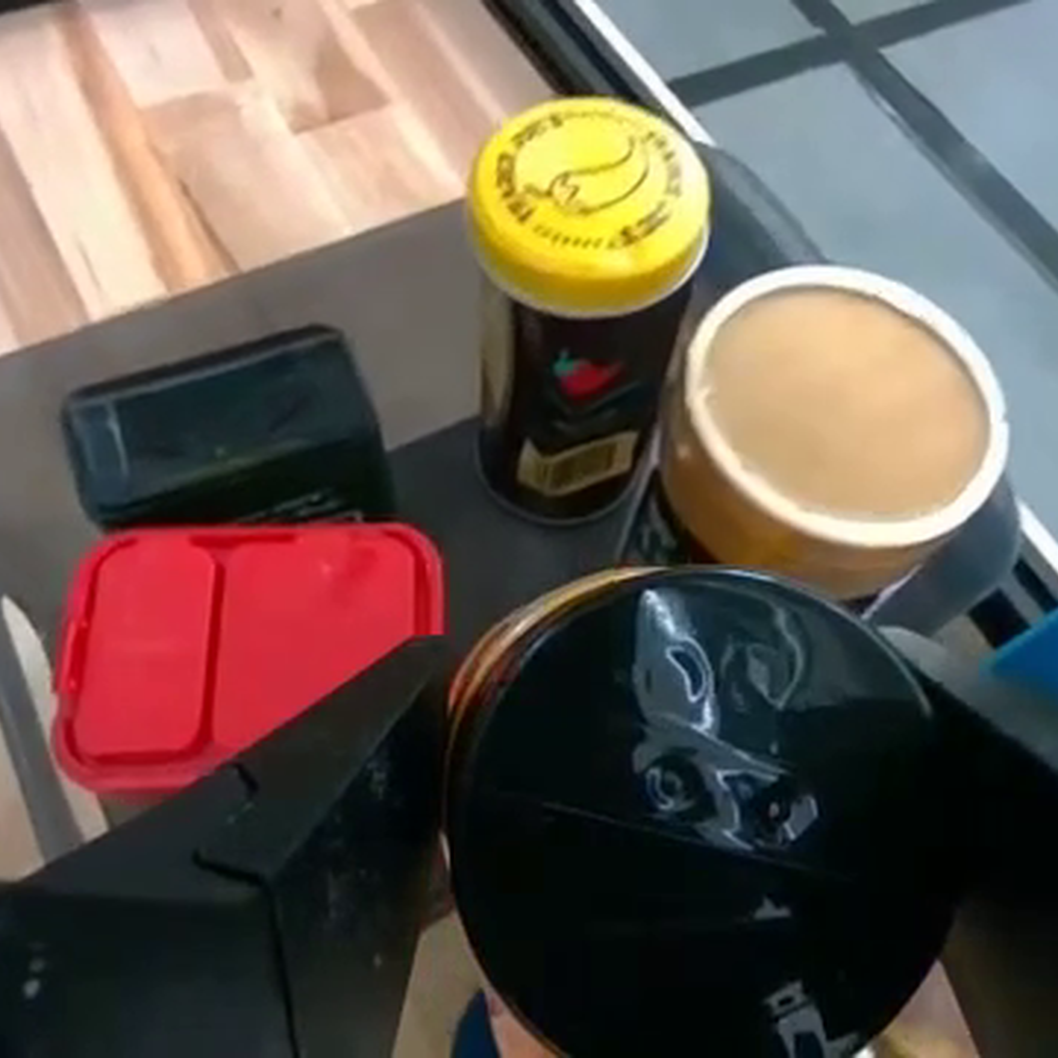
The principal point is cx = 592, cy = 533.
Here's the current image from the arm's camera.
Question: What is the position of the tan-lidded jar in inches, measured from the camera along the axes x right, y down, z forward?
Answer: (1.7, -0.7, 6.6)

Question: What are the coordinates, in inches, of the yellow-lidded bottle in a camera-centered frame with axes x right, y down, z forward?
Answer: (0.0, -1.9, 7.2)

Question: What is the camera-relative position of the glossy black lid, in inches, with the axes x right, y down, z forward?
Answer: (0.4, 0.8, 3.3)

